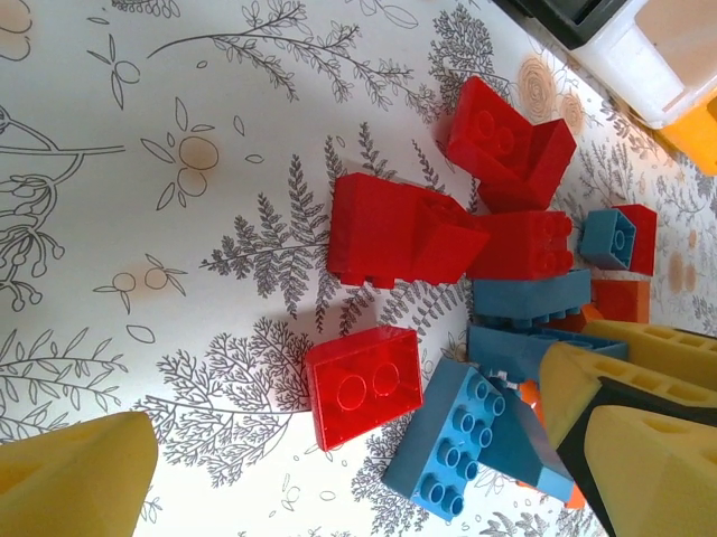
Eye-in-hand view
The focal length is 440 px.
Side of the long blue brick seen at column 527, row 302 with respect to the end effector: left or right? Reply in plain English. Going by the photo, right.
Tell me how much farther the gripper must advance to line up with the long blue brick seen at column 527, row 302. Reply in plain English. Roughly 4.3 inches ahead of the tips.
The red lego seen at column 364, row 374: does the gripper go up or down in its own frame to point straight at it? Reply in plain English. Go down.
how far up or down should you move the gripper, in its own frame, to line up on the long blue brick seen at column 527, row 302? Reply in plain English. The gripper should go 1.3 inches down.
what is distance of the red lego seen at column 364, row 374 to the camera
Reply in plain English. Maybe 6.3 inches.
